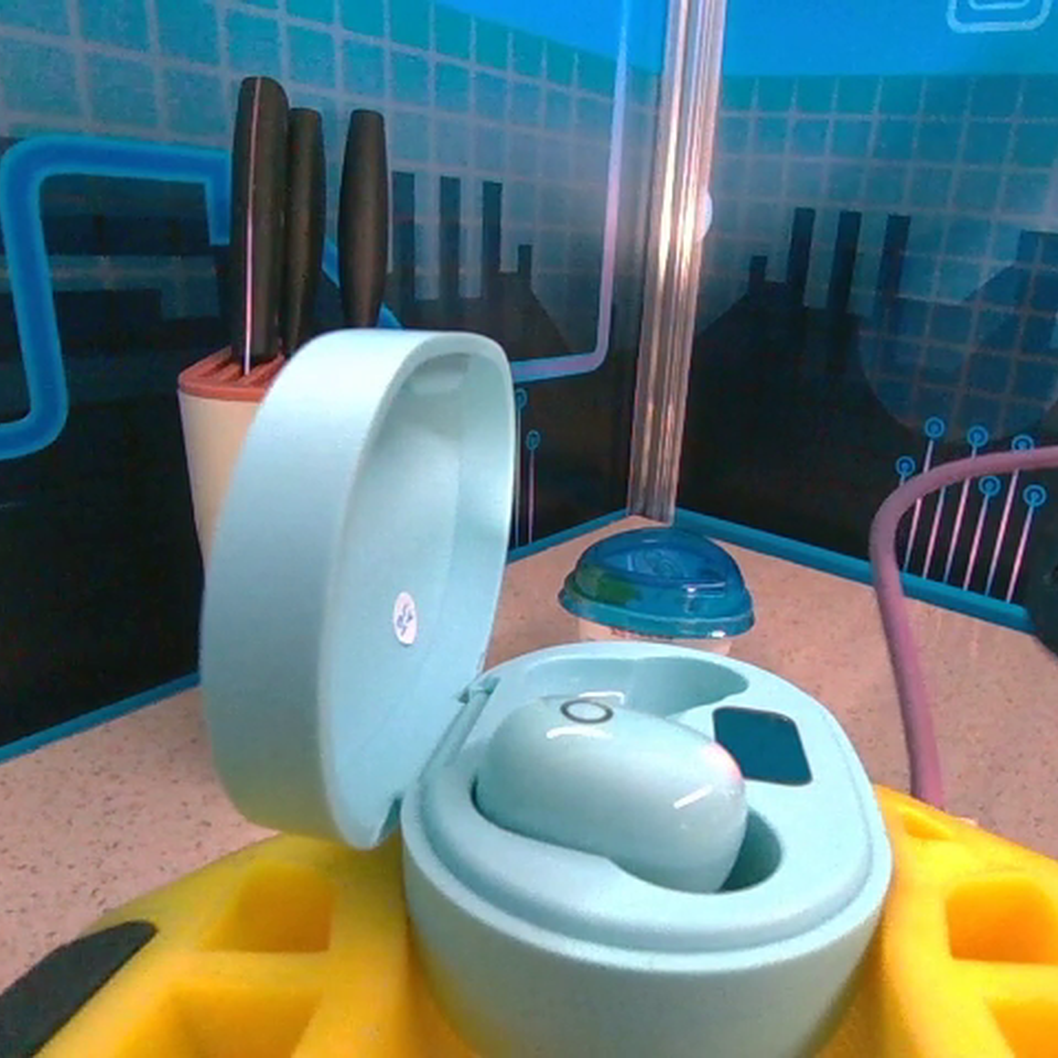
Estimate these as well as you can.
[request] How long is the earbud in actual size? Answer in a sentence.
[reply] My estimate is 2.0 cm.
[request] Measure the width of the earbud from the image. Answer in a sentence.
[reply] I'd say 1.1 cm.
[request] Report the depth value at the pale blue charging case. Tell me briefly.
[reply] Somewhere near 6.3 cm.
